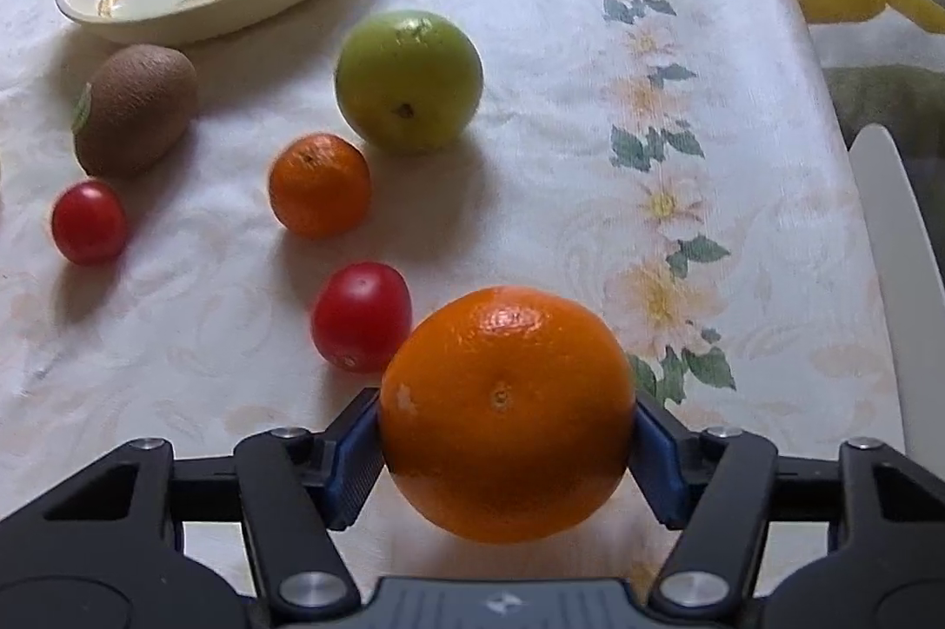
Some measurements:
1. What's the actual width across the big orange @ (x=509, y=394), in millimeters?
48 mm
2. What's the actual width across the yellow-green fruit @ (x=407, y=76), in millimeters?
52 mm
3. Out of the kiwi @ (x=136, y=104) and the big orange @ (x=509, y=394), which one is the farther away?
The kiwi
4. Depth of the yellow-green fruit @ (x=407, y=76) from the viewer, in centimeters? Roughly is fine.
21 cm
